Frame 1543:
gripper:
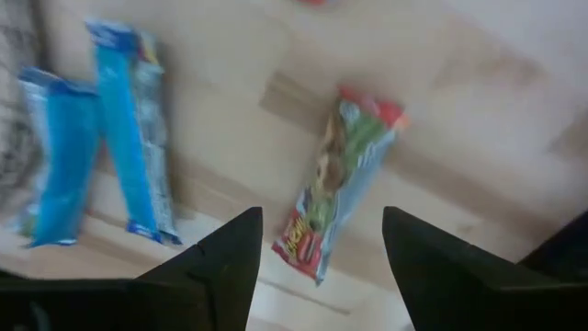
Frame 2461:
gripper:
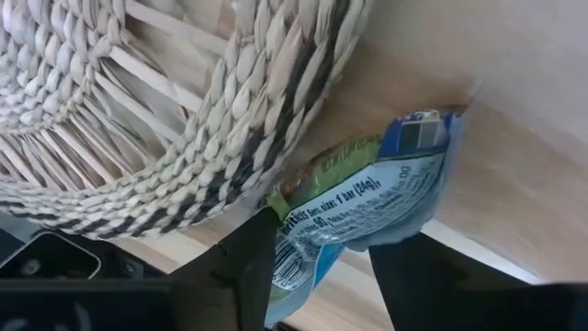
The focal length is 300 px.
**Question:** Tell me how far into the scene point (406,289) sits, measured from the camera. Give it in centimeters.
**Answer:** about 7.6 cm

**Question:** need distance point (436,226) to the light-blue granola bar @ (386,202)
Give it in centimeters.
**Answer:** about 4.2 cm

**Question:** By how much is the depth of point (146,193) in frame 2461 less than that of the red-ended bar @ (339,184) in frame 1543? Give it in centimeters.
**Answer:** 5.7 cm

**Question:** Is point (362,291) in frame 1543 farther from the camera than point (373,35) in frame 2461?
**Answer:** yes

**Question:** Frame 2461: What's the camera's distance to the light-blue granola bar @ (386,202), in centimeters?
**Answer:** about 7.6 cm

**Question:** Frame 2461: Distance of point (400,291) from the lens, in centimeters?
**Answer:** about 8.0 cm

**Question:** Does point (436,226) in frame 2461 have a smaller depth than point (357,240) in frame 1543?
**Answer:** yes

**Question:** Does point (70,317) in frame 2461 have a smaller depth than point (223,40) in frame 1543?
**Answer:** yes

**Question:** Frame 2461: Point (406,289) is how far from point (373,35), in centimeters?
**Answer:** about 6.6 cm

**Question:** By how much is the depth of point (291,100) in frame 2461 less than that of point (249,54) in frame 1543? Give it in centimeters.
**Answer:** 7.9 cm

